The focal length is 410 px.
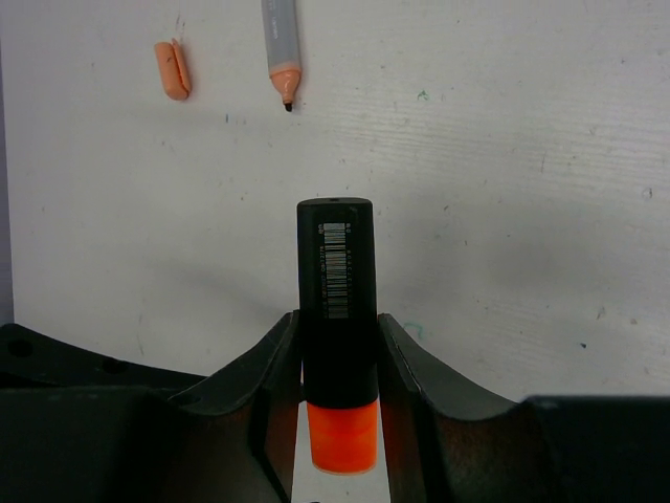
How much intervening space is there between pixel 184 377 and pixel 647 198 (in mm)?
234

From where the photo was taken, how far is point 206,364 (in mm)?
370

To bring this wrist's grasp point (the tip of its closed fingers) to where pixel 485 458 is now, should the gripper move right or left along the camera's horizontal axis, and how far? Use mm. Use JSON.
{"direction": "right", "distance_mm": 18}

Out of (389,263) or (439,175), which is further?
(389,263)

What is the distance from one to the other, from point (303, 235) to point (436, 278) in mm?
149

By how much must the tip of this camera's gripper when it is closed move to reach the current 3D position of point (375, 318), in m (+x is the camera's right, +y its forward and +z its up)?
(0.012, -0.010, -0.002)

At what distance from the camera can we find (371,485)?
0.303m

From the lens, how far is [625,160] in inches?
8.04

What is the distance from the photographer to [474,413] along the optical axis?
0.216 feet

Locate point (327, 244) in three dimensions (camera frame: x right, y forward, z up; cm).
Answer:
(-0.5, 12.8, 0.4)

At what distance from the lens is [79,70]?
0.403 m

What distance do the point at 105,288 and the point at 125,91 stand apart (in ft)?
0.653

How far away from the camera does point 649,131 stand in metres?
0.198

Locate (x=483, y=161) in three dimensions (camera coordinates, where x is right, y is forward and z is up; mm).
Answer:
(81, 237, 55)

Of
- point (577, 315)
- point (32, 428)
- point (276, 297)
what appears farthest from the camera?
point (276, 297)

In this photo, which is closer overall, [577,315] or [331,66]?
[577,315]

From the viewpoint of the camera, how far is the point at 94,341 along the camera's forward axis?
1.484 feet

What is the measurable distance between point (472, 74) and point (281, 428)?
0.722 ft

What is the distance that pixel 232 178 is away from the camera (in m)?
0.327

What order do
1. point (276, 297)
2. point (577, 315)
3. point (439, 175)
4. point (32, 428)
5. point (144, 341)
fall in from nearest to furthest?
point (32, 428) → point (577, 315) → point (439, 175) → point (276, 297) → point (144, 341)

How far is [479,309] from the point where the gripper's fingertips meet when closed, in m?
0.130

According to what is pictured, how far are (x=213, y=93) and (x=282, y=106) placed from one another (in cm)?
6.9

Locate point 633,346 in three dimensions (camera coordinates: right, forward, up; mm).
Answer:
(152, 213, -46)

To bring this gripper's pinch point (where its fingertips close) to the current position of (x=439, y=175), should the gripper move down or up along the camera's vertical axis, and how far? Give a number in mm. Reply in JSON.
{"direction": "up", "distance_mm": 68}

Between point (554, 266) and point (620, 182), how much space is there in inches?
2.08

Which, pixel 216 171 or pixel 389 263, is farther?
pixel 216 171

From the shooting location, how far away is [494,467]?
0.151 feet
